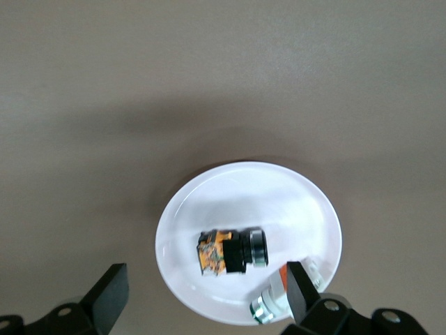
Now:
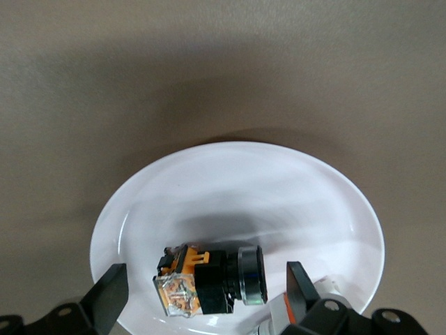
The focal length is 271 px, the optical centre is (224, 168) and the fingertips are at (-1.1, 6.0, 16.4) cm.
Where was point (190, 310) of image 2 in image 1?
[218, 271]
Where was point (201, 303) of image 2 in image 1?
[226, 264]
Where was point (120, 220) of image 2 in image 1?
[175, 211]
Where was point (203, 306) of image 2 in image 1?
[227, 266]
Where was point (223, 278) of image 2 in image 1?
[240, 248]
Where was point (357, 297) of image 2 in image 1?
[328, 269]
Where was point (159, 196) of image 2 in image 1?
[200, 197]
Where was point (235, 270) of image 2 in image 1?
[248, 244]
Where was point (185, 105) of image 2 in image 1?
[218, 142]
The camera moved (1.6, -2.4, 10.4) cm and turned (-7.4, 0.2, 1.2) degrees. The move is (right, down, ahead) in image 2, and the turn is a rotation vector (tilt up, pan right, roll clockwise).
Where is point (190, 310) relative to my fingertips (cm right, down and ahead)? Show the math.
In image 1: (218, 271)
Lens distortion: small
With the camera's turn undone = (218, 271) rotated by (7.4, -0.2, -1.2) degrees = (219, 233)
Shift in y = 233 - 310 = -77 px
Pixels from centre = 233 - 168 = 65 px
Depth = (focal length * move down - pixels from centre * move ahead) / shift = (271 * (-2.4) - 65 * 10.4) / (-77) = (-650.4 - 676) / (-77) = -1326.4 / (-77) = 17.2 cm
Right of the camera = (x - centre x) * depth / focal length = (190 - 224) * 17.2 / 271 = -2.2 cm
Down from the camera = (y - centre y) * depth / focal length = (310 - 168) * 17.2 / 271 = 9.0 cm
Offset = (right, down, depth) - fingertips = (-2.2, 9.0, 17.2) - (-1.1, 6.0, 16.4) = (-1.1, 3.0, 0.8) cm
Would closing now pinch that exact spot? no
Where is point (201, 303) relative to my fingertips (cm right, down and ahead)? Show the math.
In image 1: (226, 264)
Lens distortion: small
With the camera's turn undone = (226, 264) rotated by (7.4, -0.2, -1.2) degrees = (227, 226)
Shift in y = 226 - 303 = -77 px
Pixels from centre = 226 - 168 = 58 px
Depth = (focal length * move down - pixels from centre * move ahead) / shift = (271 * (-2.4) - 58 * 10.4) / (-77) = (-650.4 - 603.2) / (-77) = -1253.6 / (-77) = 16.3 cm
Right of the camera = (x - centre x) * depth / focal length = (201 - 224) * 16.3 / 271 = -1.4 cm
Down from the camera = (y - centre y) * depth / focal length = (303 - 168) * 16.3 / 271 = 8.1 cm
Offset = (right, down, depth) - fingertips = (-1.4, 8.1, 16.3) - (-1.1, 6.0, 16.4) = (-0.3, 2.1, -0.1) cm
Would closing now pinch that exact spot? no
